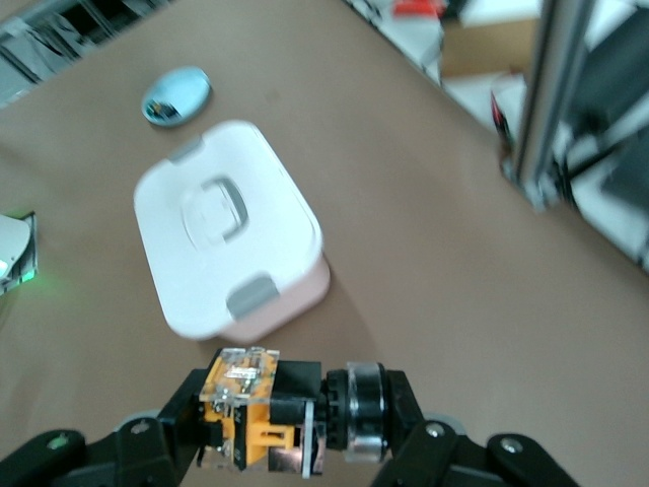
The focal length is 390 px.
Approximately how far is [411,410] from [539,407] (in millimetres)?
454

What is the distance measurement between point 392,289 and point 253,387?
49.3cm

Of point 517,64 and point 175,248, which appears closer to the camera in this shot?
point 175,248

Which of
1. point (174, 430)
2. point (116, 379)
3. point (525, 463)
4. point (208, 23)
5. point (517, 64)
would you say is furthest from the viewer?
point (208, 23)

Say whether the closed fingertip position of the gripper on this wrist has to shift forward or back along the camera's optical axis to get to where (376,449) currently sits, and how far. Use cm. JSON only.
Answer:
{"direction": "back", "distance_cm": 3.0}

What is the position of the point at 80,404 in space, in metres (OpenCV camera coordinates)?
(-0.424, 0.274, 0.668)

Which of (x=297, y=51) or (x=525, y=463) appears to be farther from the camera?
(x=297, y=51)

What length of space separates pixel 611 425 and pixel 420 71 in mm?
691

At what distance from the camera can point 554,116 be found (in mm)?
491

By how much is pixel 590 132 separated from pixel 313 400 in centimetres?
63.5

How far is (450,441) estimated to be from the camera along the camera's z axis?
4.21 inches

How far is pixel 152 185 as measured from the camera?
0.632m

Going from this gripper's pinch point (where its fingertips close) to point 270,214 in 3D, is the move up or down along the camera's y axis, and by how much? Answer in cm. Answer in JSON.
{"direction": "up", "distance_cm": 10.1}

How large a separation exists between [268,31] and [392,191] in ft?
2.143

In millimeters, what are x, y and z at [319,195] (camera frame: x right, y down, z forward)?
(-13, -93, 734)

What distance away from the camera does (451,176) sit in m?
0.673

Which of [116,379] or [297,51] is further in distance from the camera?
[297,51]

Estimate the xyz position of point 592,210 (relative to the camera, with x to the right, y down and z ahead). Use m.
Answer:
(0.385, -0.050, 0.563)

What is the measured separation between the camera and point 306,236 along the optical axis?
1.651ft

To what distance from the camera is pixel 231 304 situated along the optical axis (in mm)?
488

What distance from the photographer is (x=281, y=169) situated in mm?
570

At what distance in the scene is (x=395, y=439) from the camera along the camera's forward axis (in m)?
0.127

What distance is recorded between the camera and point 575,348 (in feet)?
1.643

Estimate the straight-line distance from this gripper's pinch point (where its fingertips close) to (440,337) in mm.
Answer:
432

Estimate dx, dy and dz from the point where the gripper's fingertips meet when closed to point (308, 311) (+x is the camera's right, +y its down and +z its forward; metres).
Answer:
(-0.018, 0.047, 0.465)

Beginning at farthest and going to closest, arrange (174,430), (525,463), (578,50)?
1. (578,50)
2. (174,430)
3. (525,463)

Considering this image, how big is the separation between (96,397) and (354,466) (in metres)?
0.459
